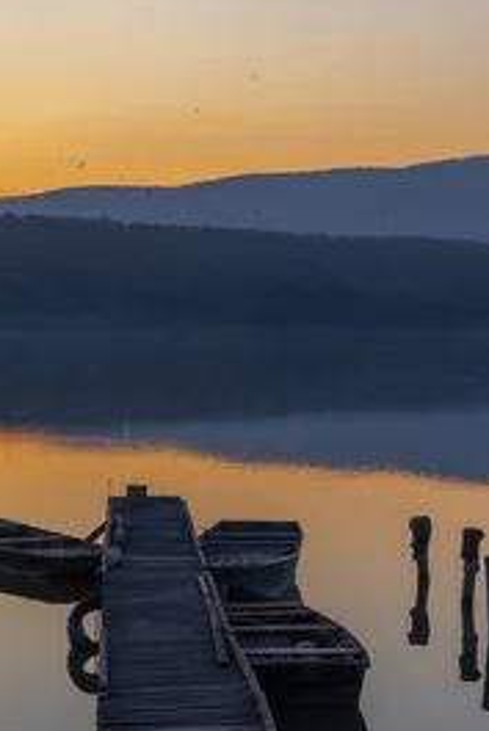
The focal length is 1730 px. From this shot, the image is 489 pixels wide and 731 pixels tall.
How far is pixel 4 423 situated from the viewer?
75215 millimetres

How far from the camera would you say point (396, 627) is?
3041cm

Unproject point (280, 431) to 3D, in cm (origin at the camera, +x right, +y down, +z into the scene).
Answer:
(152, 280, 7290)

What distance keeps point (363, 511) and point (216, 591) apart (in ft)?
64.7

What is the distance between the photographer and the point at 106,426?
7470 centimetres

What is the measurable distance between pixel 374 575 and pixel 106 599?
1067 centimetres

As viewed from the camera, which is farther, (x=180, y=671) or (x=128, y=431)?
(x=128, y=431)

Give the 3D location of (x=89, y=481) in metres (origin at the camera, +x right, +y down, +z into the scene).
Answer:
(-4.93, 3.70, 54.90)

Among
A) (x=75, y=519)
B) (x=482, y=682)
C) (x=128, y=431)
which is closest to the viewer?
(x=482, y=682)

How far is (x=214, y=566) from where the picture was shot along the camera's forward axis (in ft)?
98.7

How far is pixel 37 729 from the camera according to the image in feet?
73.9

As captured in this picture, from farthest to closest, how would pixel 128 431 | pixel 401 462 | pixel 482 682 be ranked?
1. pixel 128 431
2. pixel 401 462
3. pixel 482 682

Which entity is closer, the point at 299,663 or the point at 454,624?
the point at 299,663

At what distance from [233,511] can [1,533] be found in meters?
12.4

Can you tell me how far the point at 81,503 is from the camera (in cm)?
4929

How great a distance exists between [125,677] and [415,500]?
29151mm

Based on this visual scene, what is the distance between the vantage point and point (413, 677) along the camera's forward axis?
1035 inches

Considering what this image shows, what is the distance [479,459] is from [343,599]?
28077 millimetres

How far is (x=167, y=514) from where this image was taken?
120 feet

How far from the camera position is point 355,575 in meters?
36.3

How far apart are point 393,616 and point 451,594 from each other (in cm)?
300

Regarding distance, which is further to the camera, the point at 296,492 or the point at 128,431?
the point at 128,431

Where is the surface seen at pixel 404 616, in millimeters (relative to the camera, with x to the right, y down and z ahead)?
(2949, 4612, 31497)
